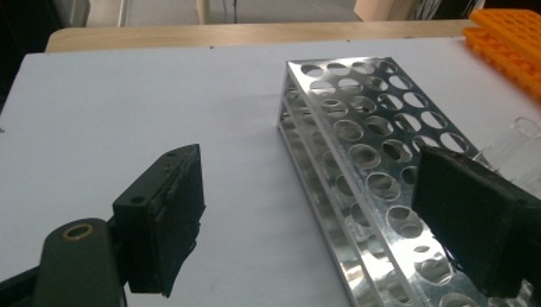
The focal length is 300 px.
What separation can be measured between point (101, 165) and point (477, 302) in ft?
0.871

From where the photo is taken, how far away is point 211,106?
314mm

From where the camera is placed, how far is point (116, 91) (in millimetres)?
315

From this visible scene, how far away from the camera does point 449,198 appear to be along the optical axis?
83 millimetres

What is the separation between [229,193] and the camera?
24.4cm

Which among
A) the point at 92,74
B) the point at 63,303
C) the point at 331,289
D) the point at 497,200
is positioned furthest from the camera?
the point at 92,74

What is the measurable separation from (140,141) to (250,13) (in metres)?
2.031

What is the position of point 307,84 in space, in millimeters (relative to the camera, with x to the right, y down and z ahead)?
(28, -53, 231)

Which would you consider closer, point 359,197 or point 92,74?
point 359,197

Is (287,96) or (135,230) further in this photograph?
(287,96)

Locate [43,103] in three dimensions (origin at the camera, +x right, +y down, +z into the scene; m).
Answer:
(-0.215, -0.047, 0.292)

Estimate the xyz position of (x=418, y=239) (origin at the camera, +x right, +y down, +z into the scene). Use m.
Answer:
(0.075, 0.043, 0.149)

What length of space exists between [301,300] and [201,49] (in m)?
0.317

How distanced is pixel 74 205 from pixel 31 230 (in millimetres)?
29

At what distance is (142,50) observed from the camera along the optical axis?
1.216ft

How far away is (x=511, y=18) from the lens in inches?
17.82

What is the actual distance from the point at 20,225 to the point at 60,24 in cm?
136.6

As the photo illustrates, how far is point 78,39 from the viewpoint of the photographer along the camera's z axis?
401 mm

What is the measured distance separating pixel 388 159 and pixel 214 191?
13.4cm

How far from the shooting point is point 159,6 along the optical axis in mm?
2047

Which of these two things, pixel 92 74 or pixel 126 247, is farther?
pixel 92 74

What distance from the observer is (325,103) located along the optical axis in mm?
217

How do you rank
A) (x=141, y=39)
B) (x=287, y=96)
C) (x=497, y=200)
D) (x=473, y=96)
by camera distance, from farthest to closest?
1. (x=141, y=39)
2. (x=473, y=96)
3. (x=287, y=96)
4. (x=497, y=200)
